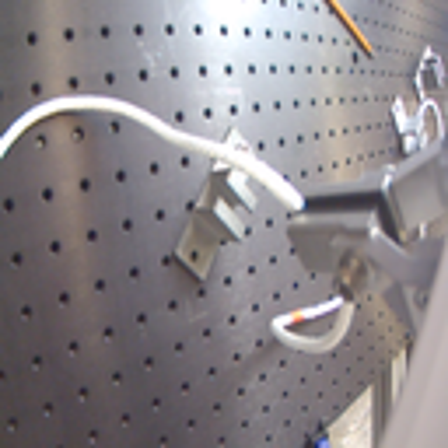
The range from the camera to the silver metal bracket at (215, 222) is 25.4 cm.
